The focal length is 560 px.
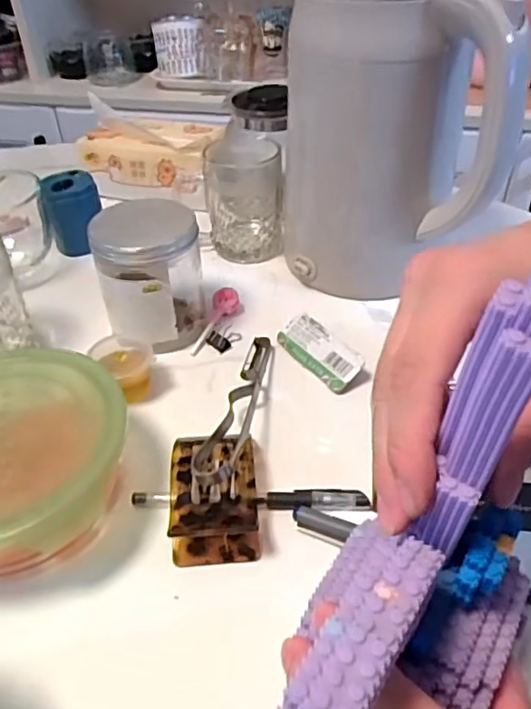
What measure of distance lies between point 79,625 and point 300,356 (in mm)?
243

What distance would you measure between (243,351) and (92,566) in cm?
20.2

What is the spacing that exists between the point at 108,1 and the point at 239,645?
1112 mm

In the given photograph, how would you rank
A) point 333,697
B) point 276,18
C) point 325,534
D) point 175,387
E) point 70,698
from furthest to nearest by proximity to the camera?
point 276,18
point 175,387
point 325,534
point 70,698
point 333,697

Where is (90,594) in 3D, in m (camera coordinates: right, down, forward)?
(-0.097, 0.132, 0.312)

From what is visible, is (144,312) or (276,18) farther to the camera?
(276,18)

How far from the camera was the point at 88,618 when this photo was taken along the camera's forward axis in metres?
0.303

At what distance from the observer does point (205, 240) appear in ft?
1.923

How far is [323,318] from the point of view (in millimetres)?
492

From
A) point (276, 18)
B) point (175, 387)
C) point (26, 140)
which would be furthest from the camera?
point (26, 140)

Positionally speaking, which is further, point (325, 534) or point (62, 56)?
point (62, 56)

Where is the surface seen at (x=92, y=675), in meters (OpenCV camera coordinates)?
(-0.087, 0.161, 0.284)

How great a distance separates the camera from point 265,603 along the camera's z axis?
312mm

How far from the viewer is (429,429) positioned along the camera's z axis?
18.9 centimetres

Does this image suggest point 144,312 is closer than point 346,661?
No

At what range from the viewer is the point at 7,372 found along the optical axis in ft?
1.202

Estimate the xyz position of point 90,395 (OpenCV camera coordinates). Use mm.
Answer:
(-110, 26, 355)

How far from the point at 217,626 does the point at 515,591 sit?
0.154m

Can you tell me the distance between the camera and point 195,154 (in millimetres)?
612

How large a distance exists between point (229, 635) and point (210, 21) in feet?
2.753

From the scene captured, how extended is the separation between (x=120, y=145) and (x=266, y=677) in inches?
22.09

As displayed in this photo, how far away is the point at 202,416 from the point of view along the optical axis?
413mm

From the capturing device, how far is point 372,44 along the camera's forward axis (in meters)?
0.389
